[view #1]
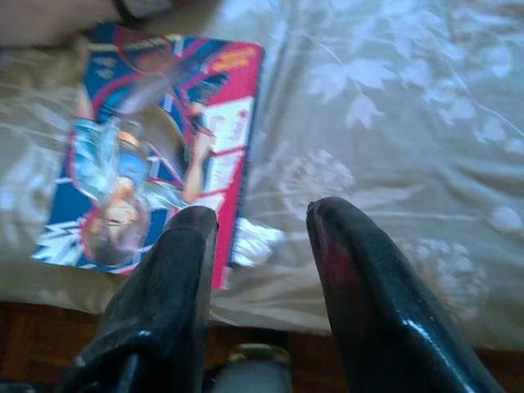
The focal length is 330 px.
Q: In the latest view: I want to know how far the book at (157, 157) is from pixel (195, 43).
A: Roughly 4.2in in a straight line.
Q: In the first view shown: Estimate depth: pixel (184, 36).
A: 11.3in, roughly.
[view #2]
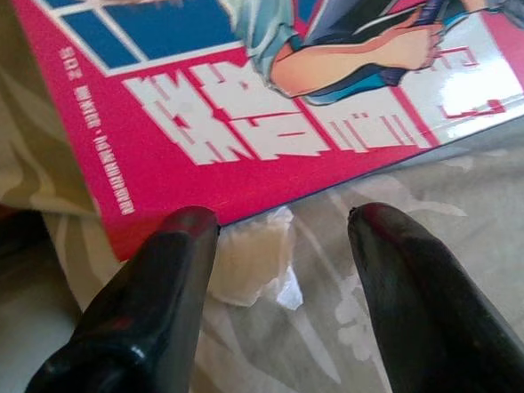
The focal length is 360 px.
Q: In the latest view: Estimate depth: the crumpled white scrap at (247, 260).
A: The depth is 4.6in.
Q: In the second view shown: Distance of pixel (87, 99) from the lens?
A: Looks like 4.1in.
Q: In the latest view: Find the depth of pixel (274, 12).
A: It's 4.3in away.
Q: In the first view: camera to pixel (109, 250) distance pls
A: I'd estimate 10.1in.
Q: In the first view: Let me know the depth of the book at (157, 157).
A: Close to 10.6in.
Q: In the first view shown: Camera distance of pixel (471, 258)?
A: I'd estimate 10.0in.
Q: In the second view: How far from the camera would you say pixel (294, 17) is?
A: I'd estimate 4.4in.
